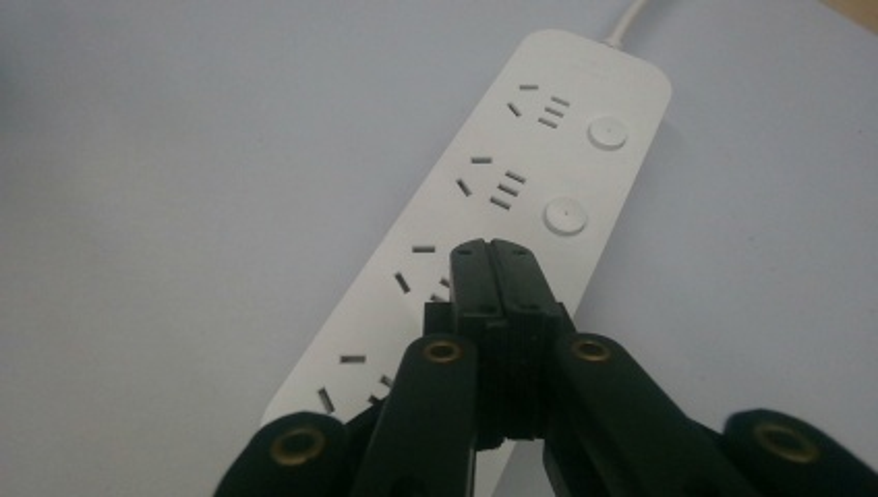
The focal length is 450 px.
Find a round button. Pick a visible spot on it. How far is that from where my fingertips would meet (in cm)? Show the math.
Where the fingertips would meet: pixel (474, 274), depth ≈ 11.2 cm
Round button: pixel (566, 216), depth ≈ 15.6 cm
Forward = object depth - fingertip depth = 15.6 - 11.2 = 4.4 cm
Right of the fingertips ≈ 3.5 cm
Down from the fingertips ≈ -1.7 cm
Distance = √(forward² + right² + down²) = √(4.4² + 3.5² + (-1.7)²) = 5.9 cm
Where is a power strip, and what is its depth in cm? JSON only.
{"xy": [531, 177], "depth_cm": 16.4}
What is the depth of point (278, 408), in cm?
12.9
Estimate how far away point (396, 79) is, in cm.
22.7
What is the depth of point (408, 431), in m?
0.054
